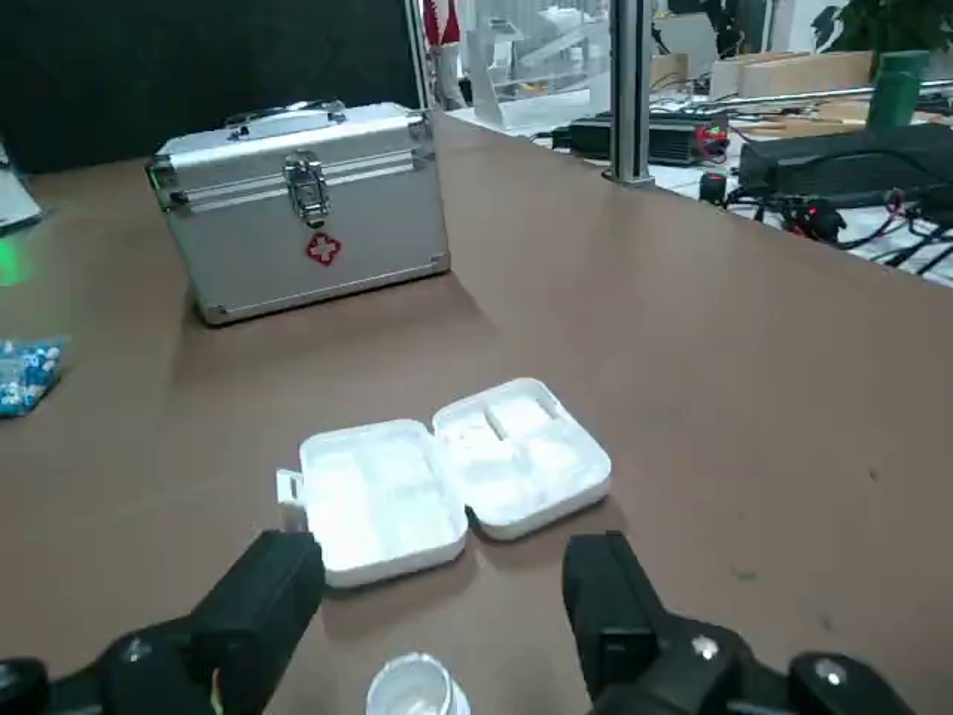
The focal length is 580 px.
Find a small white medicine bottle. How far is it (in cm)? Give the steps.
Position in the image: (410, 688)
Opposite edges: (371, 683), (456, 683)
Apparent span = 456 - 371 = 85 px
Physical span ≈ 2.7 cm
Depth = focal length * physical span / apparent span = 580 * 2.7 / 85 = 18.4 cm
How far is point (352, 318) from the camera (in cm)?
53.9
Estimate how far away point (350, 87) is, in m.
1.648
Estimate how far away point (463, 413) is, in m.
0.361
